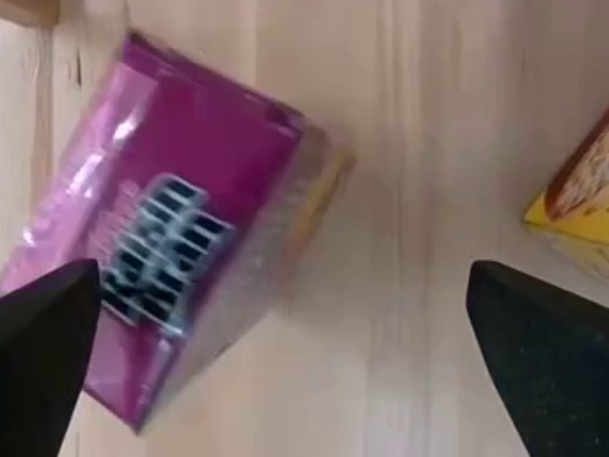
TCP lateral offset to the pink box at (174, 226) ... Left 1 in.
